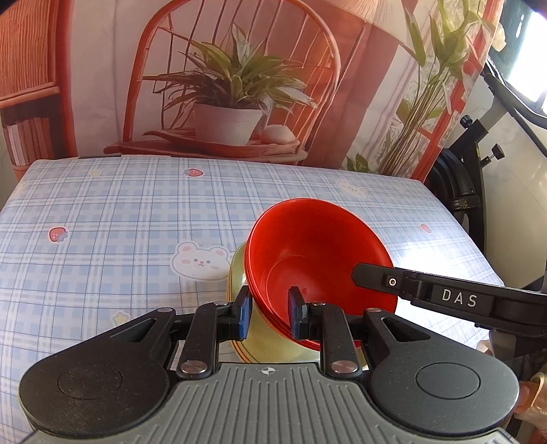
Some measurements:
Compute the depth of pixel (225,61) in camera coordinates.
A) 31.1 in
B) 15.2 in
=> B) 15.2 in
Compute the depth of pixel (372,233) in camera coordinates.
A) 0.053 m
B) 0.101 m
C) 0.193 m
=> C) 0.193 m
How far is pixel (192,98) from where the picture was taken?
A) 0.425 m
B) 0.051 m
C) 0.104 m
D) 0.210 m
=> A) 0.425 m
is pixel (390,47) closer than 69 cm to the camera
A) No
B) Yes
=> B) Yes
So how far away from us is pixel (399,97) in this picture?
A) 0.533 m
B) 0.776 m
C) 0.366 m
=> A) 0.533 m
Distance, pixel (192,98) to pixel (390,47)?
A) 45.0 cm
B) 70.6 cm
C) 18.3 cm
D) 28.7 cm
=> A) 45.0 cm
